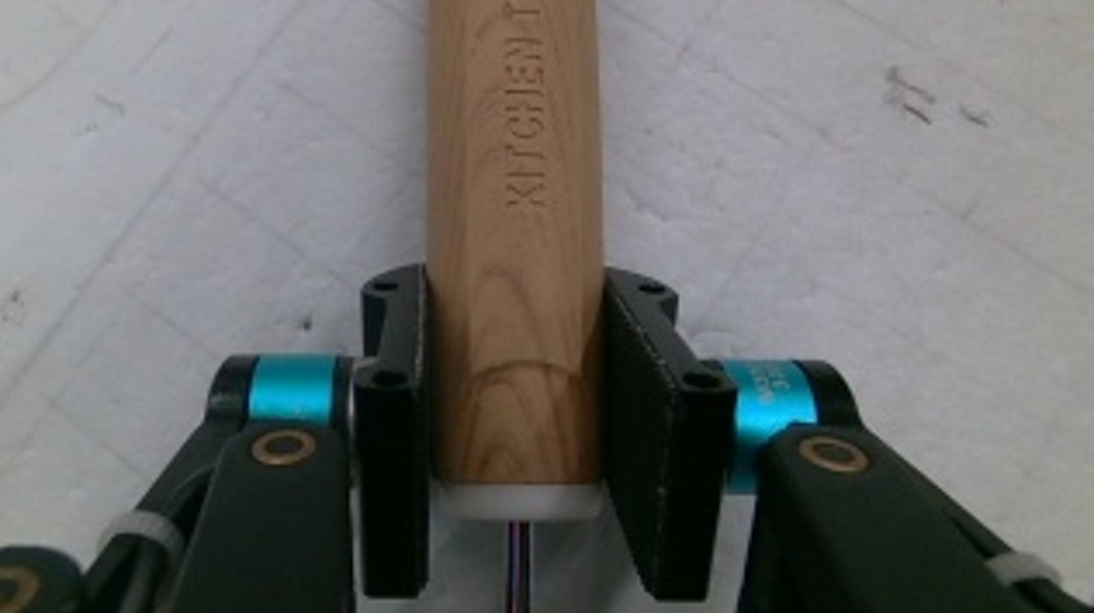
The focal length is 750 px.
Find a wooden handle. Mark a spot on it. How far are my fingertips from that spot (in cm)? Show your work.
Where the fingertips would meet: pixel (504, 347), depth ≈ 11.4 cm
Wooden handle: pixel (514, 254), depth ≈ 8.2 cm
Ahead = object depth − fingertip depth = 8.2 − 11.4 = -3.2 cm
Right of the fingertips ≈ -0.2 cm
Down from the fingertips ≈ -1.2 cm
Total distance = √(ahead² + right² + down²) = √((-3.2)² + (-0.2)² + (-1.2)²) = 3.4 cm
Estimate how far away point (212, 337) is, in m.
0.112
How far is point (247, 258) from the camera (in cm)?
11.4
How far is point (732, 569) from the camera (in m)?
0.098
